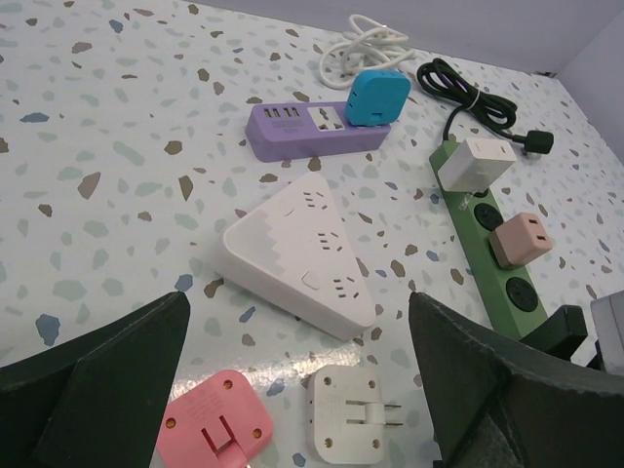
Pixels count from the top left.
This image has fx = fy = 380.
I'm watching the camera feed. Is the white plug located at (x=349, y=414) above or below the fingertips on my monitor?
Below

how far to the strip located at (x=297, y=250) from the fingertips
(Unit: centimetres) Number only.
14.4

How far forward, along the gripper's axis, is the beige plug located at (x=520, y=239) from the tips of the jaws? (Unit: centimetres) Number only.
15.2

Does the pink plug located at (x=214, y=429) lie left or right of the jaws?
left

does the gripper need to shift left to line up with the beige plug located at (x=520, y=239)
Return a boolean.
False

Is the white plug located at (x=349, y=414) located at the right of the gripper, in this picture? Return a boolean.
True

